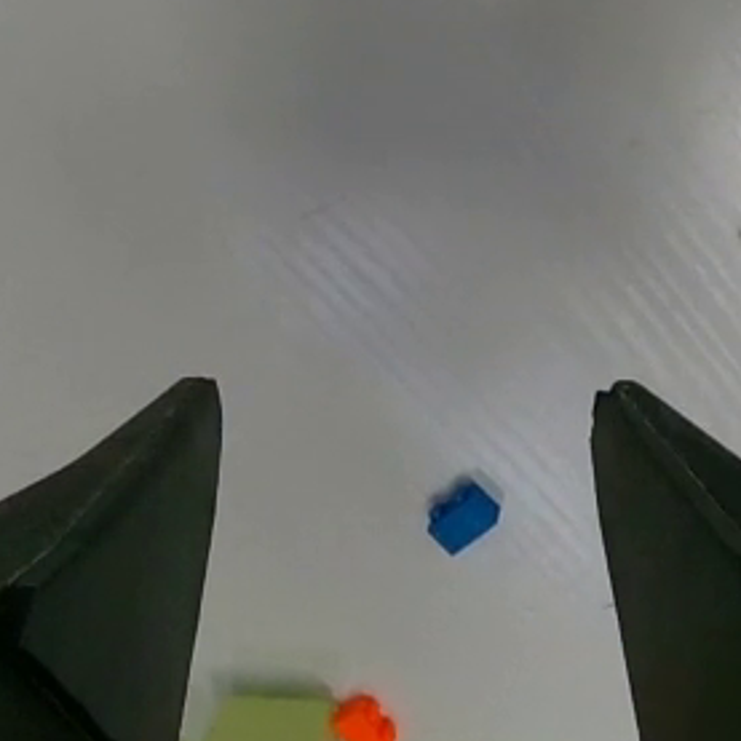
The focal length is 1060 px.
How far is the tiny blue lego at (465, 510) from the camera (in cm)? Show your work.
Real size ≈ 1.8 cm
Endpoints: (436, 541), (485, 491)
Apparent size = √((485 - 436)² + (541 - 491)²) = 70 px
Depth = focal length · real size / apparent size = 1060 · 1.8 / 70 = 27.3 cm
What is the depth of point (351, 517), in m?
0.274
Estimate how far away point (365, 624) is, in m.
0.285
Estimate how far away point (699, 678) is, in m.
0.096
